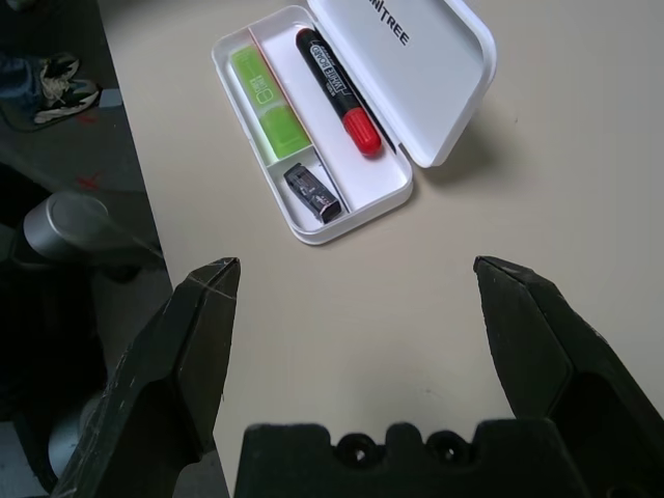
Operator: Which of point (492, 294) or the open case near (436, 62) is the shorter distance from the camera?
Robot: Point (492, 294)
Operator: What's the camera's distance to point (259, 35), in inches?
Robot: 13.2 in
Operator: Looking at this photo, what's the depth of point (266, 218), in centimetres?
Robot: 27.9 cm
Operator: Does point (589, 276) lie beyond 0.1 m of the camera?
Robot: Yes
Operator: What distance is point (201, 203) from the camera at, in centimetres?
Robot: 29.0 cm
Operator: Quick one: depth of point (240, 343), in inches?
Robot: 9.8 in
